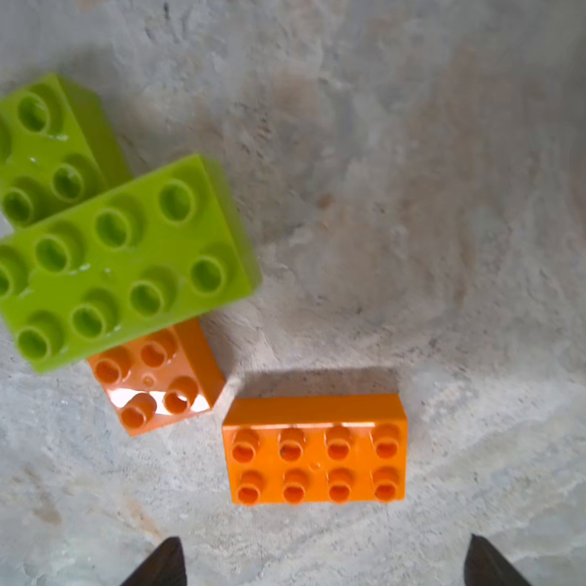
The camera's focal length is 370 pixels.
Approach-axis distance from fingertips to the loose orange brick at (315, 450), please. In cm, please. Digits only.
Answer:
3.7
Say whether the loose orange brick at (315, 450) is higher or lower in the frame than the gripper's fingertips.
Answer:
higher
